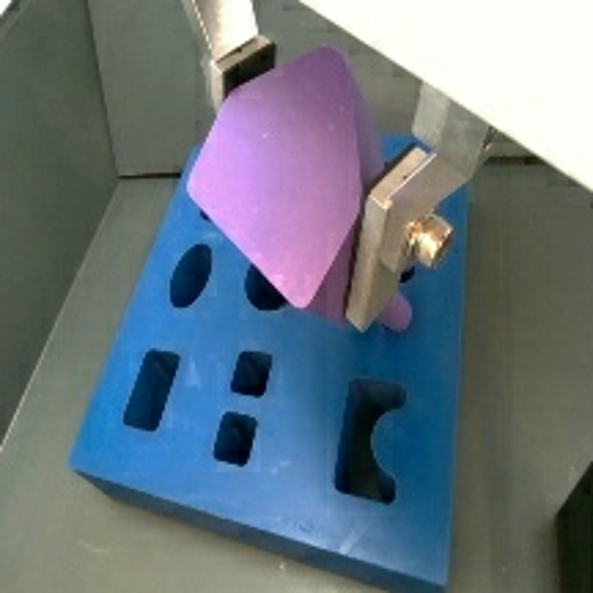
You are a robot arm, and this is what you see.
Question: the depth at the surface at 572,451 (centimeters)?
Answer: 25.1 cm.

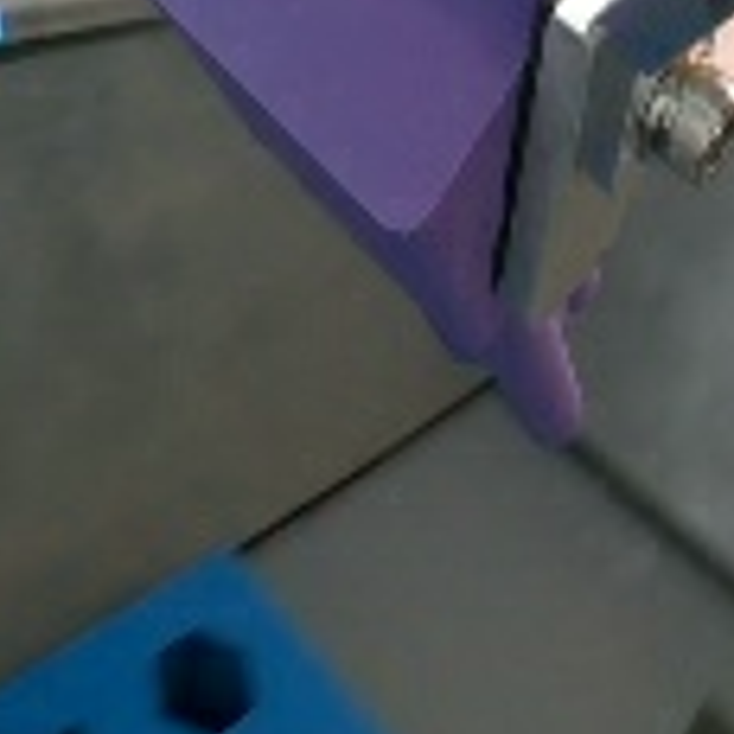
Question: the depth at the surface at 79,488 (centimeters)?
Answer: 46.1 cm.

